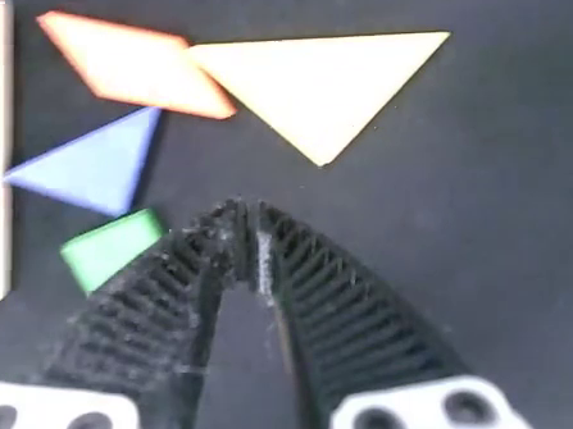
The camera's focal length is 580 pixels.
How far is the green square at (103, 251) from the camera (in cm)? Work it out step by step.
True size: about 4.3 cm
Opposite edges: (71, 271), (158, 219)
Apparent size = sqrt((158 - 71)^2 + (271 - 219)^2) = 101 px
Depth = focal length * true size / apparent size = 580 * 4.3 / 101 = 24.7 cm
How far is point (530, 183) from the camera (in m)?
0.255
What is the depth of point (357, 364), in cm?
8.6
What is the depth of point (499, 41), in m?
0.237
